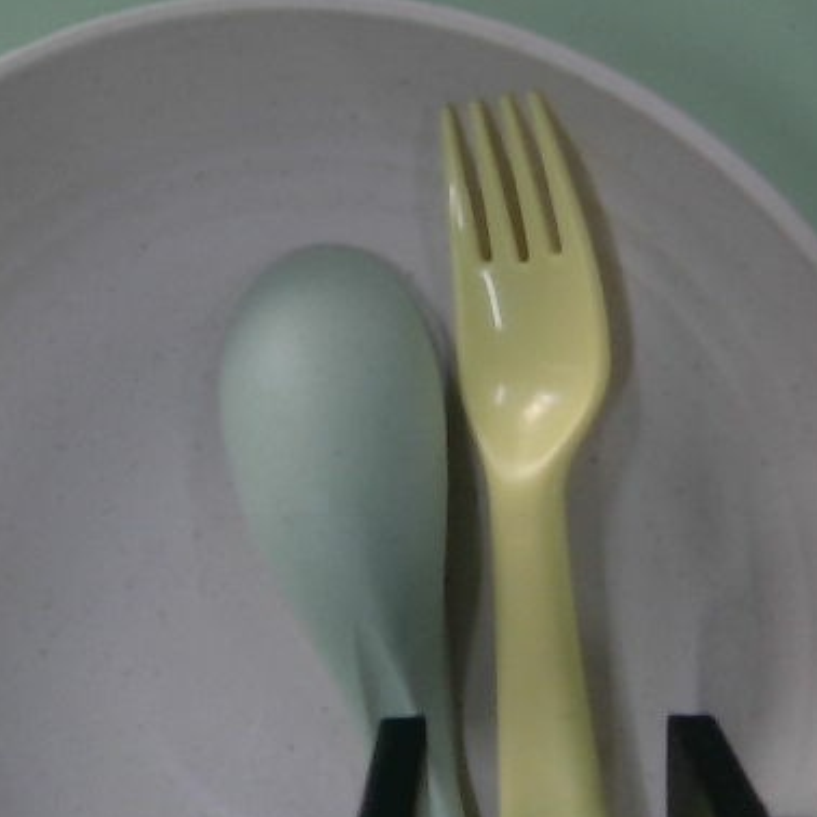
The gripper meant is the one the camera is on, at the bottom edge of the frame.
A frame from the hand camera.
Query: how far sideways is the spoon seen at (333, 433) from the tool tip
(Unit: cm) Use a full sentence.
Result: The lateral shift required before the jaws line up with the spoon seen at (333, 433) is 3 cm left.
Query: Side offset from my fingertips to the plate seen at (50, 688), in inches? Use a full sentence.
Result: To line the gripper up with the plate seen at (50, 688), it needs to move 3 in left.
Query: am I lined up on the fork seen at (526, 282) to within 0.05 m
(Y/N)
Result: N
